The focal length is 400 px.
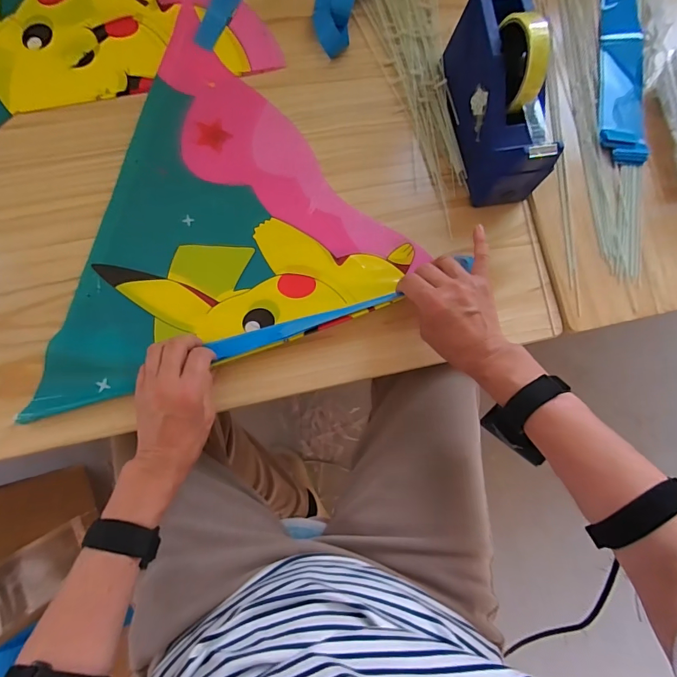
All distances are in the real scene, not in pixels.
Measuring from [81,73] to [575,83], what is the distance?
62.2cm

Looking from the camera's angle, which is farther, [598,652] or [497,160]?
[598,652]

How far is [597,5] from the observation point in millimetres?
563

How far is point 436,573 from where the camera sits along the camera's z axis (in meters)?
0.411

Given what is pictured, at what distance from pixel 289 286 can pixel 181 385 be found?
17.4cm

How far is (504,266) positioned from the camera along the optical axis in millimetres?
503

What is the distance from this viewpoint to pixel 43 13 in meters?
0.489

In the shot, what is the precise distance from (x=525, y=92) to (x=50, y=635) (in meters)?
0.640

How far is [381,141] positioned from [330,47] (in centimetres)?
12.9

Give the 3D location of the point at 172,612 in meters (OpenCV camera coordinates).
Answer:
(-0.168, 0.276, 0.377)

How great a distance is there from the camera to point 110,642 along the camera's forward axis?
0.286 m

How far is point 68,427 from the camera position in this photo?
43.1cm

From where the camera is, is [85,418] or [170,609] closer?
[170,609]

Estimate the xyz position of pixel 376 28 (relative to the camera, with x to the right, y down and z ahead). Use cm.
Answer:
(4.7, -39.6, 53.7)

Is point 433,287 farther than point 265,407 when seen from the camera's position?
No

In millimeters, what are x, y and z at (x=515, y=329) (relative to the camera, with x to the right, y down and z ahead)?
(214, -9, 498)

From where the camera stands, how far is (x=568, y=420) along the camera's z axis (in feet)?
1.125

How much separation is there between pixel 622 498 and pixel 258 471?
51.6 centimetres

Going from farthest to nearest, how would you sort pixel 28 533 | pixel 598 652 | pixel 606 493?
pixel 598 652, pixel 28 533, pixel 606 493

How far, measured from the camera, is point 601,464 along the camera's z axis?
1.049 ft

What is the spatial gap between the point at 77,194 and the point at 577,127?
0.631 metres

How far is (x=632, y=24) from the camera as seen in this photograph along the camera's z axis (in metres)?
0.571

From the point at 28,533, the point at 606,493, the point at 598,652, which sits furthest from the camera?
the point at 598,652
